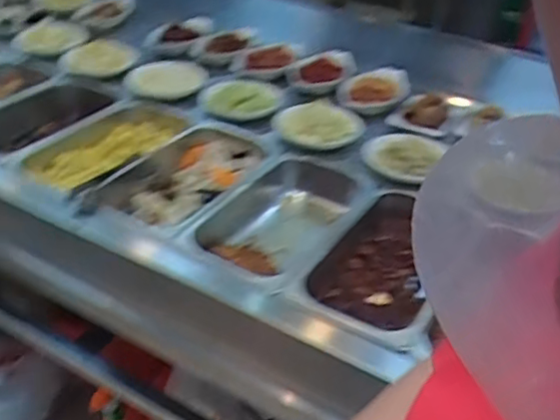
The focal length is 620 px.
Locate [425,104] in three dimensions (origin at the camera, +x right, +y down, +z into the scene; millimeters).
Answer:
(282, -205, 1202)

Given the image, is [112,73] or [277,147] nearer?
[277,147]

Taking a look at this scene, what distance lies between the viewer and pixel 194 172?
107.0cm

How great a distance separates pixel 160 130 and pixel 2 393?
0.782 m

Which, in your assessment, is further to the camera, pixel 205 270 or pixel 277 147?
pixel 277 147

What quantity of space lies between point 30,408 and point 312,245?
39.19 inches

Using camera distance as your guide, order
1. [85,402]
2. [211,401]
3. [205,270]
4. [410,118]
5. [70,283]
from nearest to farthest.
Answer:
[205,270], [70,283], [410,118], [211,401], [85,402]

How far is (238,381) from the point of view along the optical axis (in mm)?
829

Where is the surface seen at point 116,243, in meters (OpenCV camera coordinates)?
(-0.228, 0.047, 0.860)

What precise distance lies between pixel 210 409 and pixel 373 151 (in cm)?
65.6

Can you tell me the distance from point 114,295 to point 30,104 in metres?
0.682

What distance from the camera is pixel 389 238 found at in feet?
3.031

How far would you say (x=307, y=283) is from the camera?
0.797 metres

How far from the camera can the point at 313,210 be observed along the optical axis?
103.6cm

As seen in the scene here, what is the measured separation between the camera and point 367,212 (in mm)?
936

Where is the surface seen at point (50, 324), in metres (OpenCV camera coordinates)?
(-0.492, 0.246, 1.323)

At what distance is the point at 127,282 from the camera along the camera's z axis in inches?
32.56

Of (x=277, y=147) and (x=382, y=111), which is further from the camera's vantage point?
(x=382, y=111)

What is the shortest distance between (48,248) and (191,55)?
777mm

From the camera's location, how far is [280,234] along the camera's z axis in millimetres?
952

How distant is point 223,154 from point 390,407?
0.779 meters

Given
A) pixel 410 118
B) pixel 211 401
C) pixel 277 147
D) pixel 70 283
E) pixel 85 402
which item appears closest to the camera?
pixel 70 283

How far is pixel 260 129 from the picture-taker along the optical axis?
1.178 m
